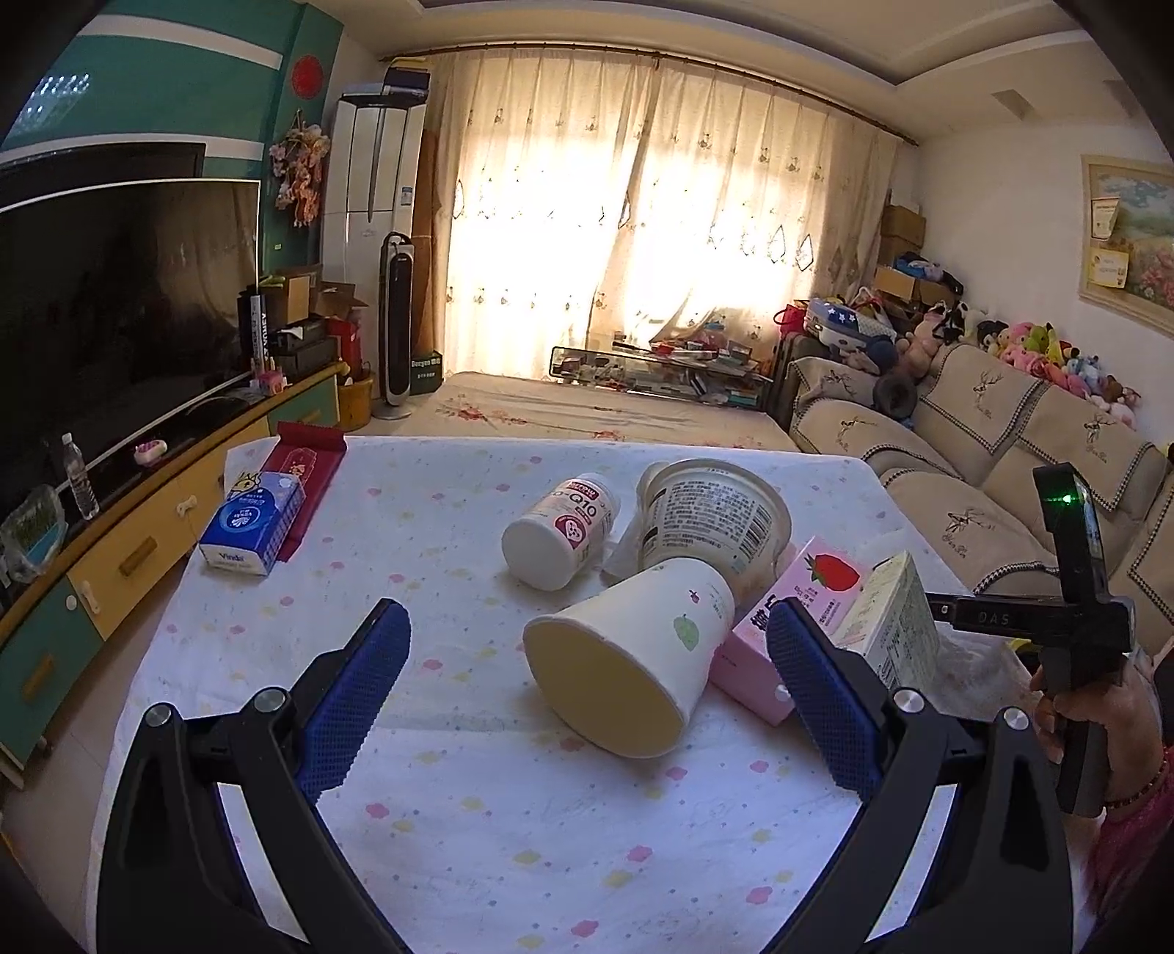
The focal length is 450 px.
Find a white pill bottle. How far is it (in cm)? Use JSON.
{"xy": [561, 532], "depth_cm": 24.6}
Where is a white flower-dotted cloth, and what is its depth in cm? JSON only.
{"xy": [455, 807], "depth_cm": 14.2}
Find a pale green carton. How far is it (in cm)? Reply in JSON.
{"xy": [891, 624], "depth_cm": 17.4}
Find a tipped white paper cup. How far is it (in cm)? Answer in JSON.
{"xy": [631, 653], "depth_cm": 15.4}
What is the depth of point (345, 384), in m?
1.978
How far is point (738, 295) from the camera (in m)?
2.544
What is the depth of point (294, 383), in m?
1.557
